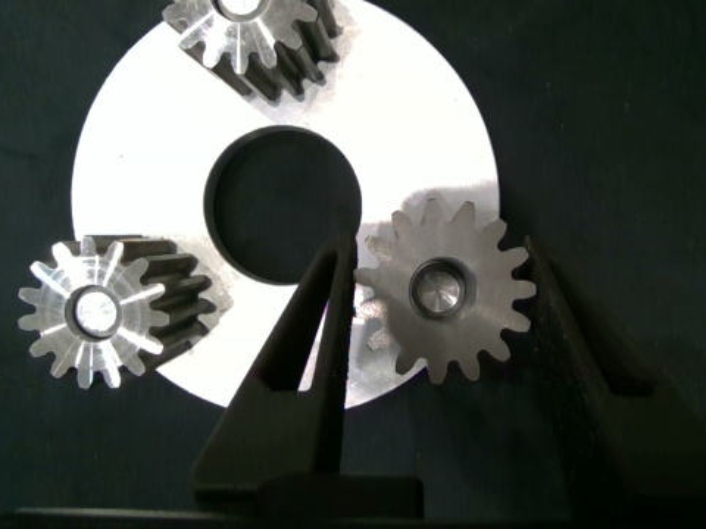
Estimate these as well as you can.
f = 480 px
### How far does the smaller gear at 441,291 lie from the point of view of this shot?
11.9 cm

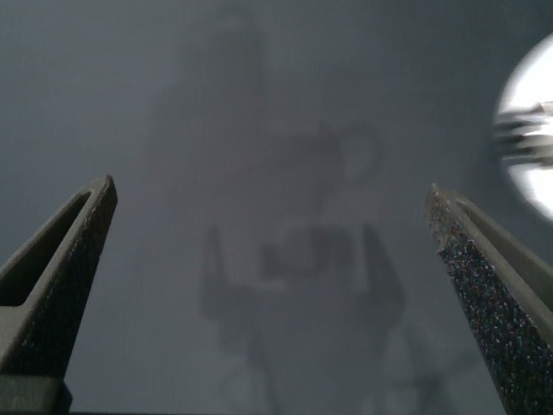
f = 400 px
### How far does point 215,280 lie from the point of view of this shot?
26.9 cm

